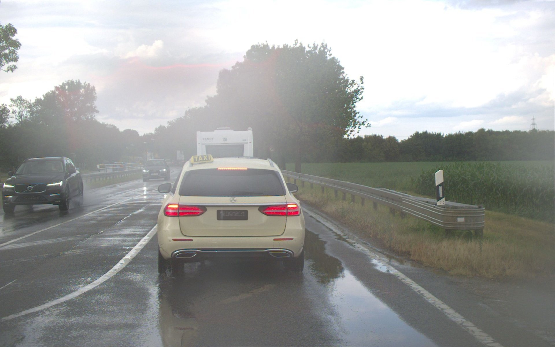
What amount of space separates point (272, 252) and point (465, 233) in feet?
18.2

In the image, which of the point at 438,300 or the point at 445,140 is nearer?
the point at 438,300

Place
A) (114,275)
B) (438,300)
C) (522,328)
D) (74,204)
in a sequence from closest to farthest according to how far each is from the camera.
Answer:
1. (522,328)
2. (438,300)
3. (114,275)
4. (74,204)

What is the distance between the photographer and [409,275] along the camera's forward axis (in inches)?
490

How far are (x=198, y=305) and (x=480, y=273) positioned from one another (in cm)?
360

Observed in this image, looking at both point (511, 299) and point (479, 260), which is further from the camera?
point (479, 260)

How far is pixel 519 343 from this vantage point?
317 inches

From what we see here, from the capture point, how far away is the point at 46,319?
926 cm

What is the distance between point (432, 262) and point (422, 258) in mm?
478

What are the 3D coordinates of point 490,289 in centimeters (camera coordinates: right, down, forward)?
(247, 137, 1137)

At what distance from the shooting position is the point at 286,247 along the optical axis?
11.5m

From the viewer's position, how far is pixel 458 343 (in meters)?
8.04

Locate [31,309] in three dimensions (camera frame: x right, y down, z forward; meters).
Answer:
(-2.46, 1.40, 9.99)

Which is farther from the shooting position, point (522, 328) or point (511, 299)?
point (511, 299)

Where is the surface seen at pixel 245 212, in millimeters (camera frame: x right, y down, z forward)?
(-352, 489, 11547)

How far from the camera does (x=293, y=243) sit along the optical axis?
38.0 feet

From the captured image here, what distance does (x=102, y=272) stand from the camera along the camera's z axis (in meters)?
13.0

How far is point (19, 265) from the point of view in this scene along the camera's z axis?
13.8 meters

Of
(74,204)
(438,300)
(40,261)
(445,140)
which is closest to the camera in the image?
(438,300)

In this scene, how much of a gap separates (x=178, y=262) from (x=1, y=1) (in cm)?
3667

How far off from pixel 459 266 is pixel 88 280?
4.75 metres

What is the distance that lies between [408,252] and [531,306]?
484 centimetres

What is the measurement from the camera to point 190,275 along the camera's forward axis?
11.5 metres
